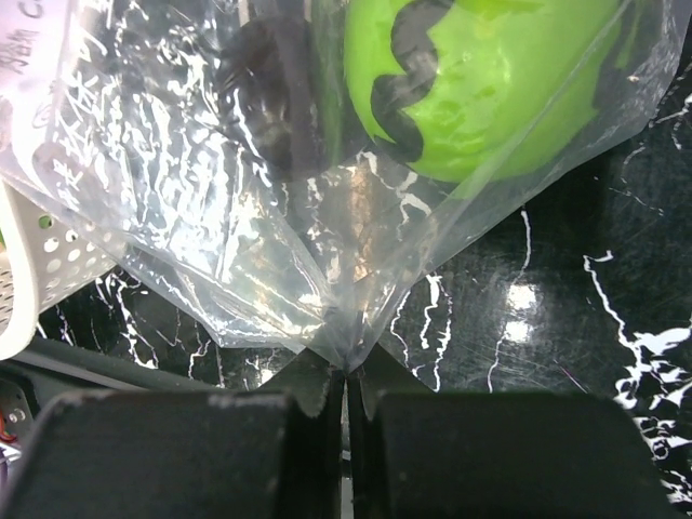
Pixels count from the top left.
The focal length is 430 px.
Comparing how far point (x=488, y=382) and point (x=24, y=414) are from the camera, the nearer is point (x=488, y=382).
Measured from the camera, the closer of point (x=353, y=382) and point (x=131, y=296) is point (x=353, y=382).
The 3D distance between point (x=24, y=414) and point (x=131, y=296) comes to 23.2cm.
